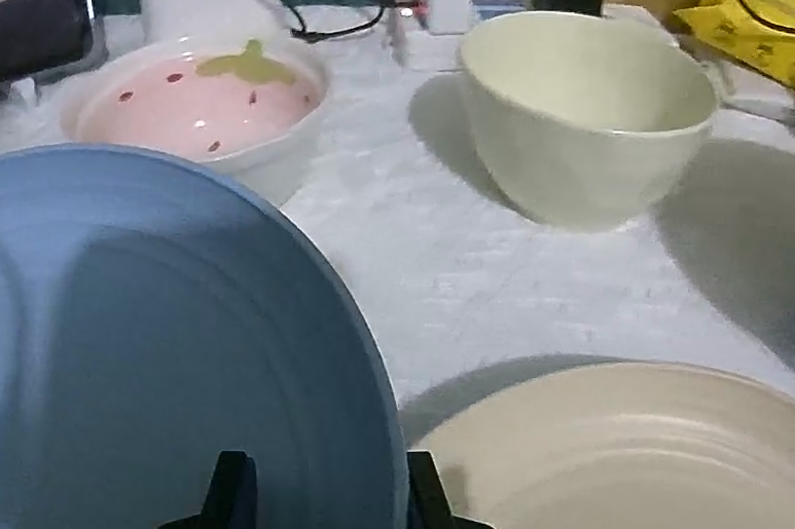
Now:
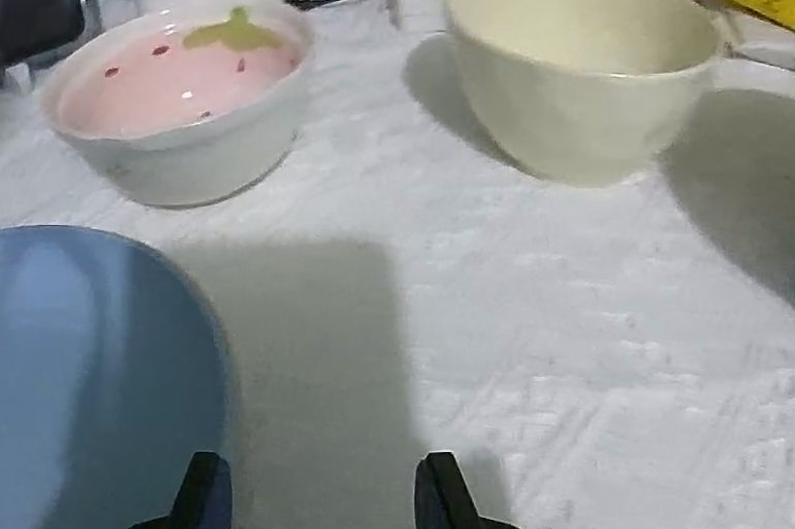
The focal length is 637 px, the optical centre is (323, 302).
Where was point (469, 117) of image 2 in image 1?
[471, 159]
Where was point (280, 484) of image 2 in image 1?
hidden
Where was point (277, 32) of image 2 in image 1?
[292, 68]
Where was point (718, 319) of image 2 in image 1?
[703, 361]
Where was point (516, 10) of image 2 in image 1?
[522, 59]
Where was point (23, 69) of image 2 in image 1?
[28, 84]
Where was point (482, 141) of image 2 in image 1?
[485, 184]
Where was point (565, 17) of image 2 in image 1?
[567, 67]
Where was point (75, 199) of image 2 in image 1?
hidden
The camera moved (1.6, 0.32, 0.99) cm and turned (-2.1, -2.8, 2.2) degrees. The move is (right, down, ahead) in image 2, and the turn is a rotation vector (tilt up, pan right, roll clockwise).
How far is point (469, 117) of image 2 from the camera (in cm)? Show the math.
Match in image 1: (471, 159)
Lens distortion: too large to triangulate
Estimated depth ≈ 29.0 cm
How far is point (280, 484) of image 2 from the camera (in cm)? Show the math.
Match in image 1: hidden, so can't triangulate
Estimated depth ≈ 18.1 cm
